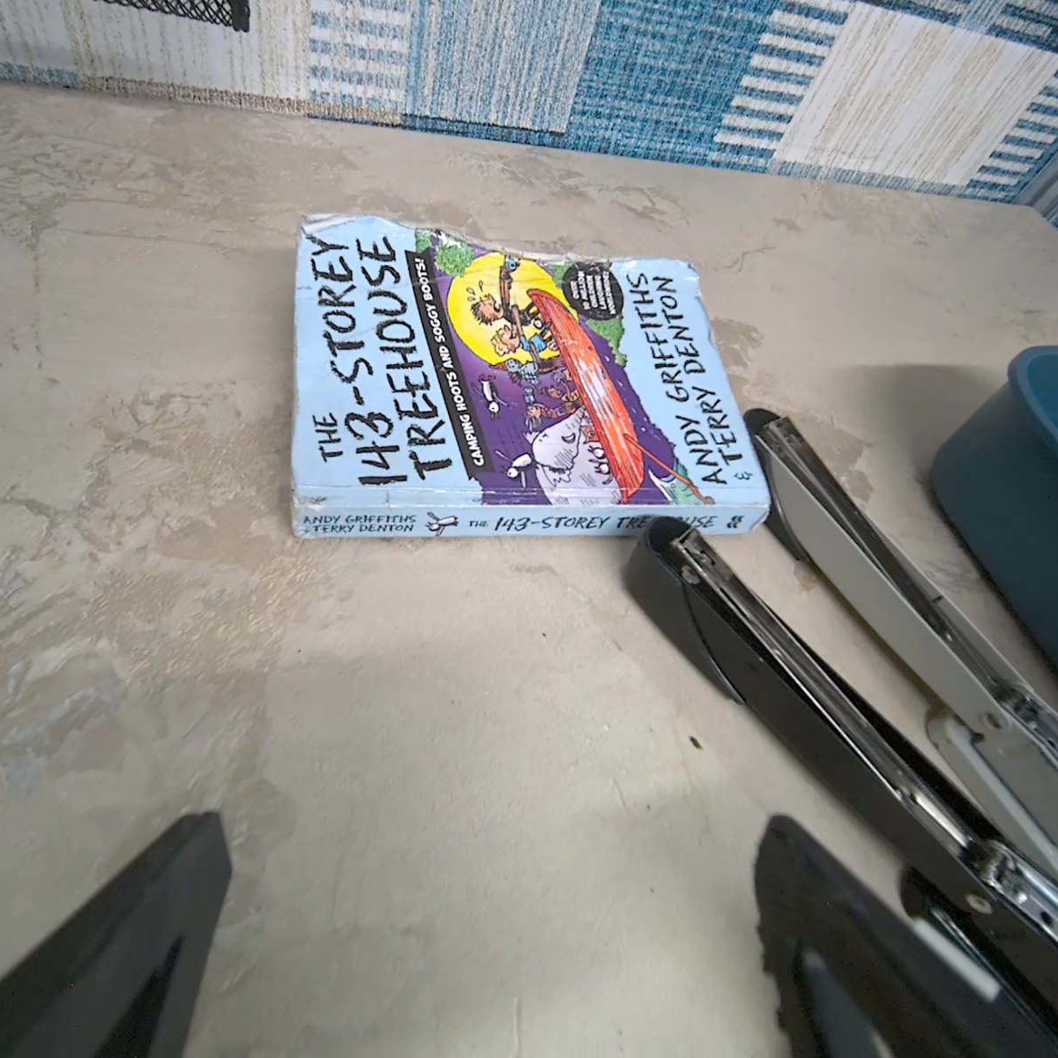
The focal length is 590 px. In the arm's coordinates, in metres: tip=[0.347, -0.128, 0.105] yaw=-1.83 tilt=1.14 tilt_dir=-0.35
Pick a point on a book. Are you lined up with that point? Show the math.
Book: at (515, 398)
Spot straight below the gripper: (411, 918)
Error right in the picture ≈ 0.028 m
Error up in the picture ≈ 0.168 m
Picture right, in the arm's axes = (cos(yaw), sin(yaw)) = (cos(-1.83), sin(-1.83)) = (-0.256, -0.967)
Picture up, in the arm's axes = (-sin(yaw), cos(yaw)) = (0.967, -0.256)
Move = error right · picture right + error up · picture up = 0.028 · (-0.256, -0.967) + 0.168 · (0.967, -0.256) = (0.155, -0.070) m
Target = tip + move = (0.347, -0.128) + (0.155, -0.070) = (0.502, -0.198) m
Distance to move = √(0.155² + (-0.070)²) = 0.170 m
Lined up (within 0.02 m)? 0.170 ≥ 0.02, so no
